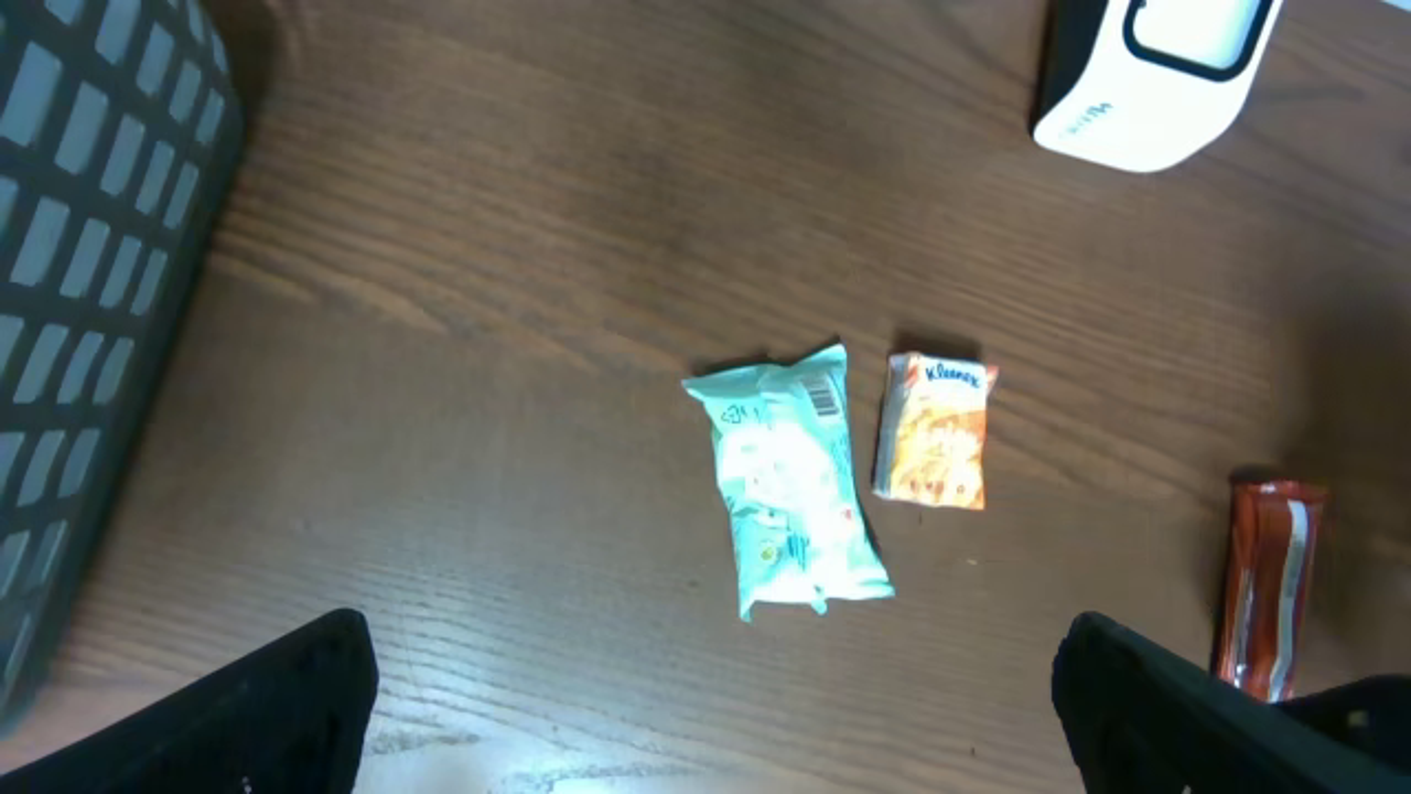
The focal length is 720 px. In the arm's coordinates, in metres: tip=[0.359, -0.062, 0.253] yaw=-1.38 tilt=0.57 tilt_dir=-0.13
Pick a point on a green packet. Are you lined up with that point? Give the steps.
Green packet: pixel (777, 406)
Going straight down, the gripper lands at: (602, 511)
Gap right in the picture ≈ 0.078 m
Gap up in the picture ≈ 0.050 m
Picture right, in the arm's axes = (cos(yaw), sin(yaw)) = (cos(-1.38), sin(-1.38)) = (0.190, -0.982)
Picture up, in the arm's axes = (-sin(yaw), cos(yaw)) = (0.982, 0.190)
Move = gap right · picture right + gap up · picture up = 0.078 · (0.190, -0.982) + 0.050 · (0.982, 0.190) = (0.064, -0.067) m
Target = tip + move = (0.359, -0.062) + (0.064, -0.067) = (0.423, -0.129) m
Length of the move = √(0.064² + (-0.067)²) = 0.093 m
Lined up (within 0.02 m)? 0.093 ≥ 0.02, so no
